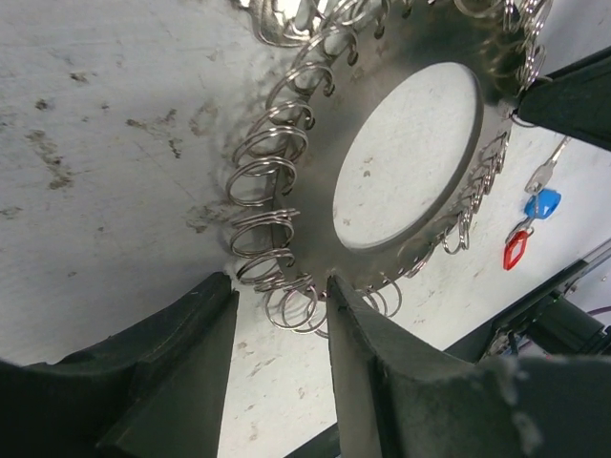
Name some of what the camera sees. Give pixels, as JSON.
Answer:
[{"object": "flat grey metal ring", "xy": [318, 205]}]

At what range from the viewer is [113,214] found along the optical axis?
0.361ft

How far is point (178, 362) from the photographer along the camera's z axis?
80mm

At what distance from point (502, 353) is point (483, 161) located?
1.153ft

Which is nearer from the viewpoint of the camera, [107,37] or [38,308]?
[107,37]

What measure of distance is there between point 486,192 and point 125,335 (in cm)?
21.1

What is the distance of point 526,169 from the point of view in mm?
260

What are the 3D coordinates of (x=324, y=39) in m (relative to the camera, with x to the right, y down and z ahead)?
(0.005, -0.054, 0.118)

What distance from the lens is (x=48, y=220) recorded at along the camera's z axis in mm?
100

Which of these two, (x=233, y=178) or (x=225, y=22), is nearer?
(x=225, y=22)

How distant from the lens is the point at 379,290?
0.23 m

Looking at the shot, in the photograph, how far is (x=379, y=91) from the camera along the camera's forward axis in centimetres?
14.3

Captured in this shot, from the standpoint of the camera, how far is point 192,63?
0.10 m

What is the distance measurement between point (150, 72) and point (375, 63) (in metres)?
0.07

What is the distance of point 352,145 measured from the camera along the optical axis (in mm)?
152

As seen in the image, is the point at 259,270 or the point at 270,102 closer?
the point at 270,102

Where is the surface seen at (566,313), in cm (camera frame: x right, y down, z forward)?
(28.6, 9.3, 45.8)

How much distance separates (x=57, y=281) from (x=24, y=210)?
24mm
